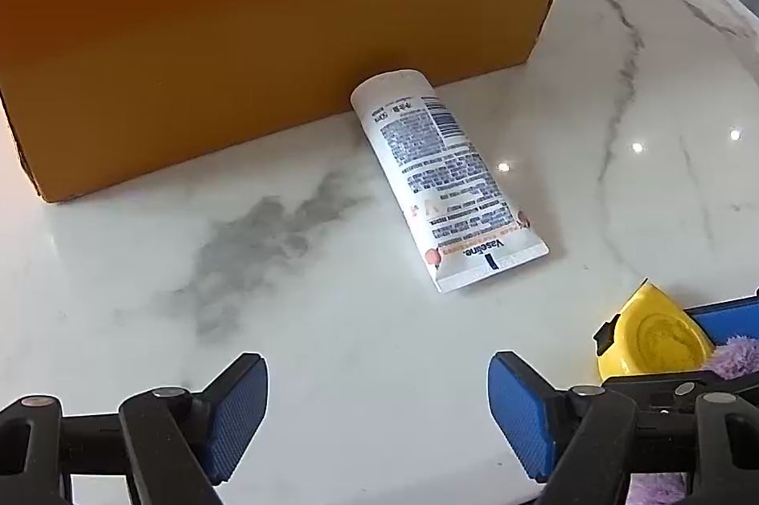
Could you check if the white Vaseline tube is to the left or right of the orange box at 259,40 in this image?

right

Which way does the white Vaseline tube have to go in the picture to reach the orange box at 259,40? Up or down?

up

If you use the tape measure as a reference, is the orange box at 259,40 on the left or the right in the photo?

left

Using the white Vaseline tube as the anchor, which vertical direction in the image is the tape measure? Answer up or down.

down

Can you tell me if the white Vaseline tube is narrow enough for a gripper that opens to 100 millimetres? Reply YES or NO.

YES

